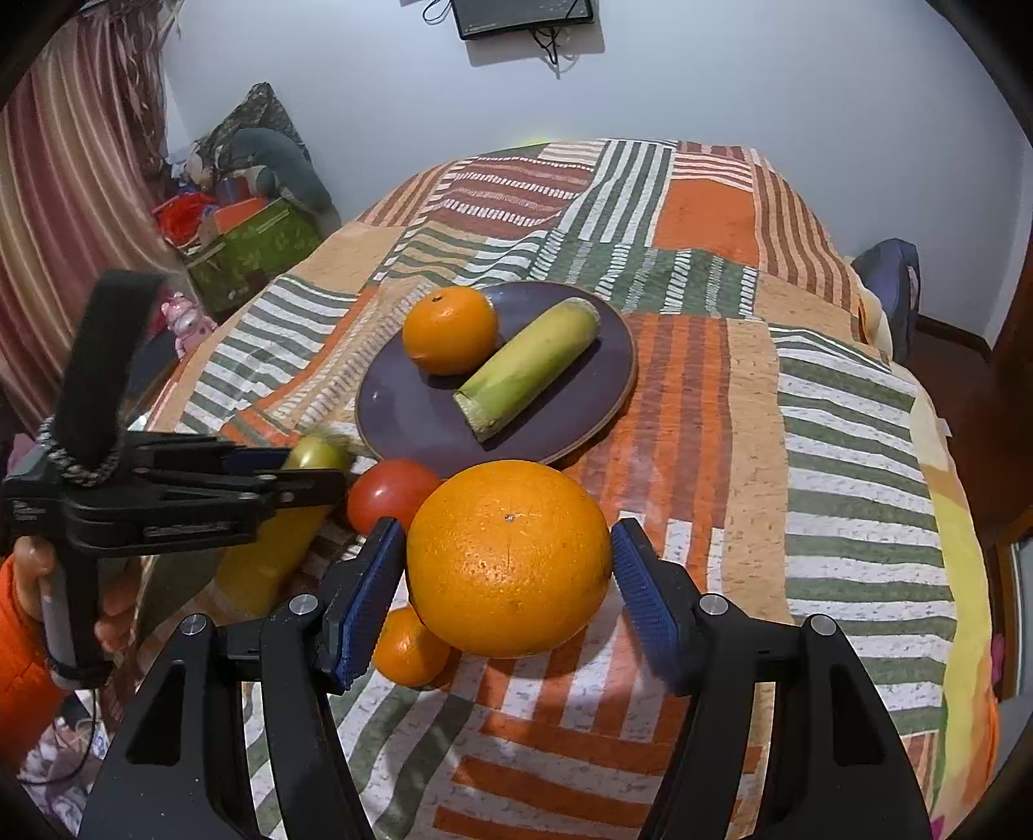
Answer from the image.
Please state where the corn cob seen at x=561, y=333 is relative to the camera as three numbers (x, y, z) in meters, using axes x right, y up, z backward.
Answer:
(0.035, 0.058, -0.238)
